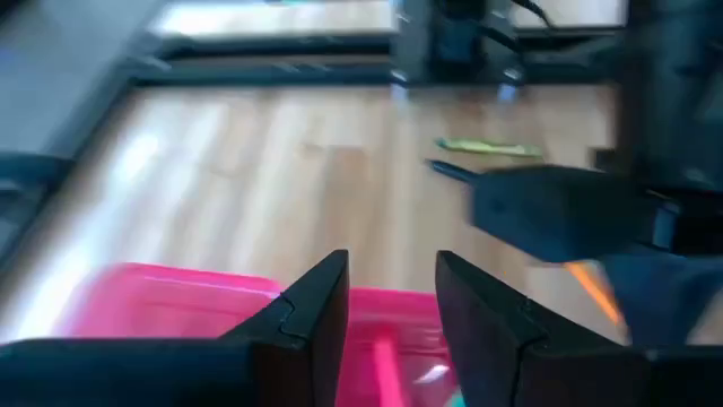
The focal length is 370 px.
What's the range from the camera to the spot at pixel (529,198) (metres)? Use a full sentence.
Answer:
Relative to the camera, the spot at pixel (529,198) sits at a depth of 0.131 m.
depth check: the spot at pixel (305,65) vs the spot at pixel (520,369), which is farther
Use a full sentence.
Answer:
Of the spot at pixel (305,65) and the spot at pixel (520,369), the one sitting further away is the spot at pixel (305,65).
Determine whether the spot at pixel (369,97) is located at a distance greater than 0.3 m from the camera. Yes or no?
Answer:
yes
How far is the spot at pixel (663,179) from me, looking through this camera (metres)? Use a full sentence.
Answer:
The spot at pixel (663,179) lies at roughly 0.144 m from the camera.
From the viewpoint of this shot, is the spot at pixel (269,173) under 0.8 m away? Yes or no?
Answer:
yes
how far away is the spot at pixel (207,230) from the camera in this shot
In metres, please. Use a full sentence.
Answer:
In camera coordinates, the spot at pixel (207,230) has a depth of 0.308 m.
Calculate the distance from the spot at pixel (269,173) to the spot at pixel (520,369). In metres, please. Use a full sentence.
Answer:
The vector from the spot at pixel (269,173) to the spot at pixel (520,369) has a length of 0.305 m.
